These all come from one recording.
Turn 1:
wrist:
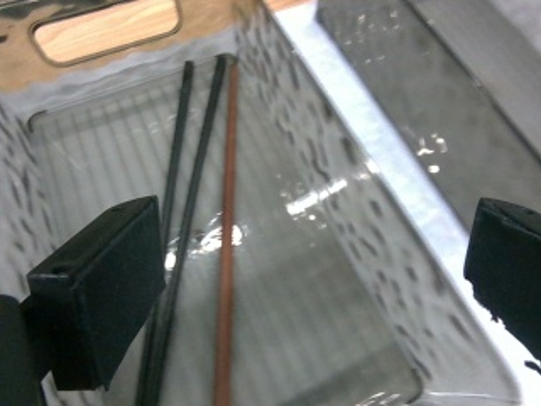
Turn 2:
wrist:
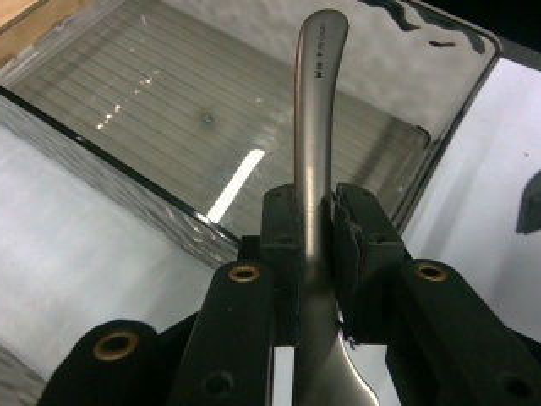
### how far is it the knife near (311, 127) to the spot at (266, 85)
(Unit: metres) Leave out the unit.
0.160

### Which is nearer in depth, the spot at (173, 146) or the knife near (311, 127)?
knife near (311, 127)

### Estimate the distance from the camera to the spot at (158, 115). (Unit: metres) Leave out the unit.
0.239

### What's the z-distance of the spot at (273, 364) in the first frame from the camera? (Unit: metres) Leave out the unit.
0.188

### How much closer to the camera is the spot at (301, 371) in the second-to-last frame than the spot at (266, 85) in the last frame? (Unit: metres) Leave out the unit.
0.063

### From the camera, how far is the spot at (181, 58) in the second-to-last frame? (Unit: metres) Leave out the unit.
0.261

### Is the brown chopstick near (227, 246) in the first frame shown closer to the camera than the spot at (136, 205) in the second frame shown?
no

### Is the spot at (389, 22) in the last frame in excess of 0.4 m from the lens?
no

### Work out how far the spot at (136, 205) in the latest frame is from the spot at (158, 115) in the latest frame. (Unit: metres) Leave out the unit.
0.082

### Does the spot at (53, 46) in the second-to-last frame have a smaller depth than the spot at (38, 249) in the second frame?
no

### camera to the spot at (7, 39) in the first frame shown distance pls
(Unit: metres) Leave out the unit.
0.201

